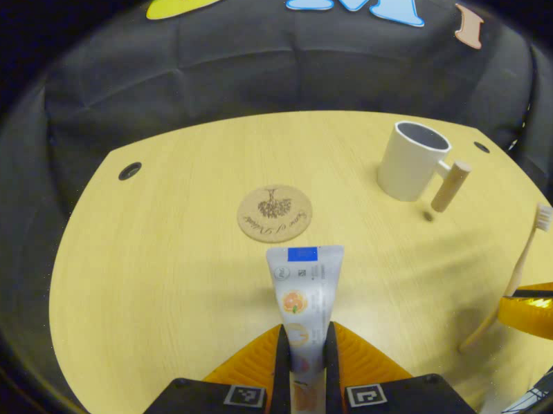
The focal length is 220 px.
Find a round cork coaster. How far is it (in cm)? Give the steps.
Location: (274, 215)
Edge pixels: (237, 213), (311, 213)
Span in pixels = 311 - 237 = 74 px
Actual span ≈ 10.0 cm
Depth = focal length · actual span / span in pixels = 220 · 10.0 / 74 = 29.7 cm
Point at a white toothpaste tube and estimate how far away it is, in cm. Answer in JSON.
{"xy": [304, 267], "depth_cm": 11.9}
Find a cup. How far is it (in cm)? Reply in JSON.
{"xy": [419, 148], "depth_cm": 23.1}
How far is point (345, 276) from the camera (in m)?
0.24
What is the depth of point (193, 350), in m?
0.18
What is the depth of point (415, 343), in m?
0.19
